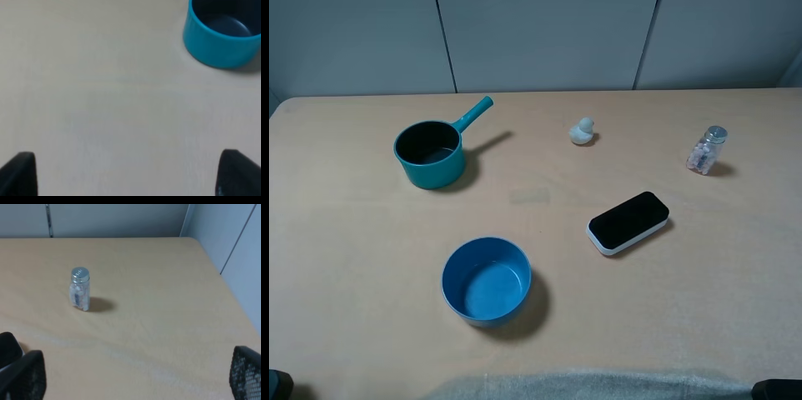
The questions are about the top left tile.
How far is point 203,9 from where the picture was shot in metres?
0.492

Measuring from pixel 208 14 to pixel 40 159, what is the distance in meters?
0.317

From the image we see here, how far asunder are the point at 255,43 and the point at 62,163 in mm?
271

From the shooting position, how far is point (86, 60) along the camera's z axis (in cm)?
44.9

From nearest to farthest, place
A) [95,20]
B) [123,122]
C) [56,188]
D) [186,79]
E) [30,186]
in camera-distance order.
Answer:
[30,186] < [56,188] < [123,122] < [186,79] < [95,20]

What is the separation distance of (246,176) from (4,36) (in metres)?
0.431

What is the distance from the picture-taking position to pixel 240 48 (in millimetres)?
418

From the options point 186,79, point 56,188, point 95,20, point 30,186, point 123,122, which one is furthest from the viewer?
point 95,20

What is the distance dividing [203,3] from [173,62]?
0.337 feet

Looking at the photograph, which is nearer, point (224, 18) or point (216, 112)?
point (216, 112)

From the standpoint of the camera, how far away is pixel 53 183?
35.7 cm

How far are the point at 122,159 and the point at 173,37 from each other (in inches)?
7.84

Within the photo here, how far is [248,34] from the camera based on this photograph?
0.487 meters

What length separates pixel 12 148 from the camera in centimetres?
37.4

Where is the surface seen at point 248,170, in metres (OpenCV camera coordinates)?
(0.036, 0.022, 0.104)

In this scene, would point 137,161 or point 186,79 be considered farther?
point 186,79

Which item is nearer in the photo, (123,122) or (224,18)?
(123,122)

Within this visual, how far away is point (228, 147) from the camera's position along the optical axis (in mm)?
395

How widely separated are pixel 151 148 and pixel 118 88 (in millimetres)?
90

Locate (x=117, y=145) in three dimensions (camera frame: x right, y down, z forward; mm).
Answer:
(-15, 54, 386)

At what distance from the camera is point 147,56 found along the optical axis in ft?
1.508

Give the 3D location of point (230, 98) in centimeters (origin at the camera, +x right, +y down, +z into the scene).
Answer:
(12.6, 0.0, 43.2)

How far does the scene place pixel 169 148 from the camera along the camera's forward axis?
0.389 m
